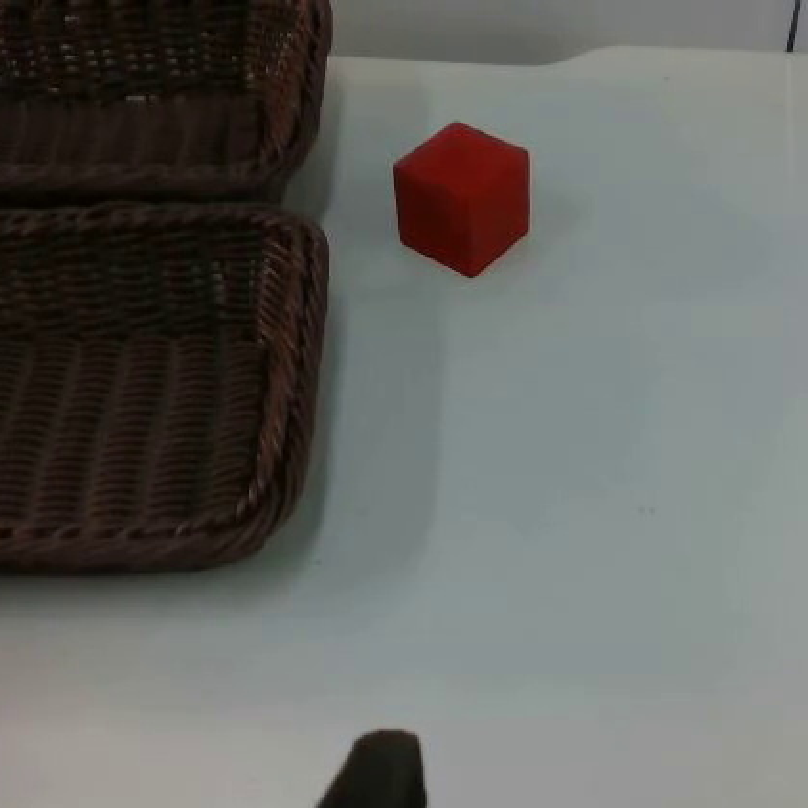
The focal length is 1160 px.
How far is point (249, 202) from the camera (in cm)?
55.1
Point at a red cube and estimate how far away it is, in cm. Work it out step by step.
Pixel: (466, 182)
Edges: (395, 170), (529, 226)
Size in pixels = sqrt((529 - 395)^2 + (226 - 170)^2) = 145 px
Physical size ≈ 7.7 cm
Distance from the camera = focal length * physical size / size in pixels = 1160 * 7.7 / 145 = 61.6 cm
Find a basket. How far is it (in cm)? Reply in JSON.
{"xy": [90, 374], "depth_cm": 53.7}
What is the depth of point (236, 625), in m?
0.461
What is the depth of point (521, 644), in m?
0.452
